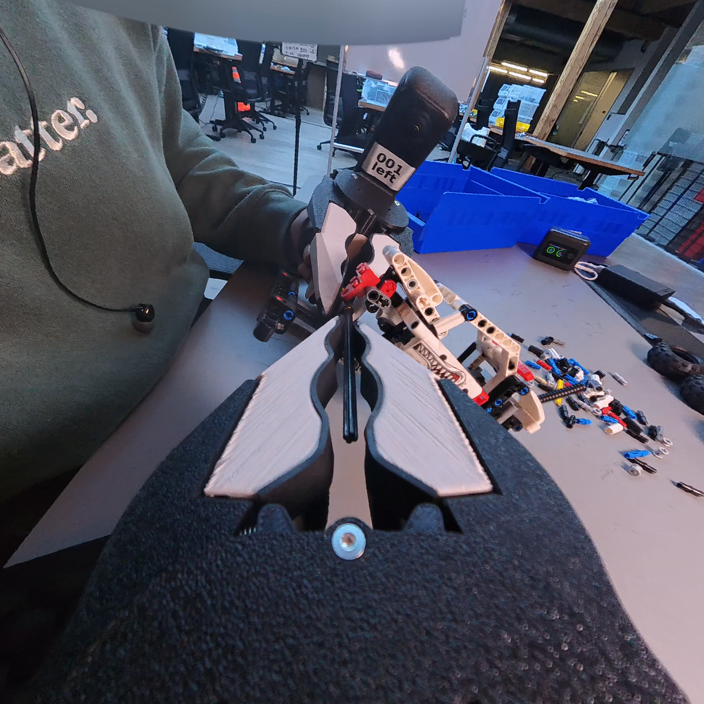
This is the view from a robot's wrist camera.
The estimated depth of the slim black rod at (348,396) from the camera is 0.114 m.
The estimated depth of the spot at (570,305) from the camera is 0.470 m.
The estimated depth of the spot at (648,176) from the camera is 4.321 m.
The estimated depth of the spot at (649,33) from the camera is 4.896 m.
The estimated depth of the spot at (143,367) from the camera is 0.215 m.
